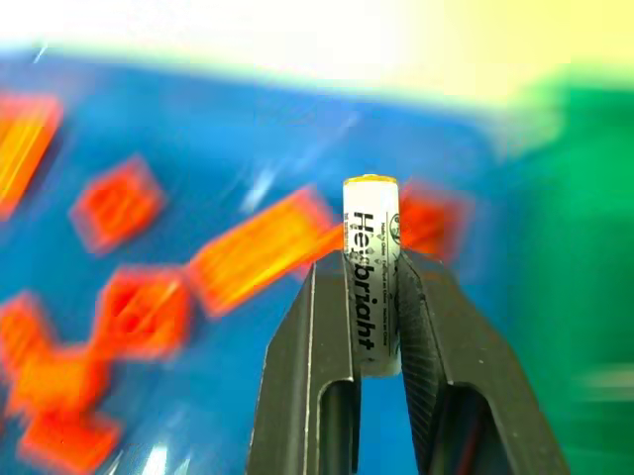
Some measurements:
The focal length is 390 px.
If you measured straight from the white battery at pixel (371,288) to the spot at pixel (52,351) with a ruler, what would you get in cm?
14.8 centimetres
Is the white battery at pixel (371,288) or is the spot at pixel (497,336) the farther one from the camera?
the white battery at pixel (371,288)
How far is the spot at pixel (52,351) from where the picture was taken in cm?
16.3 centimetres
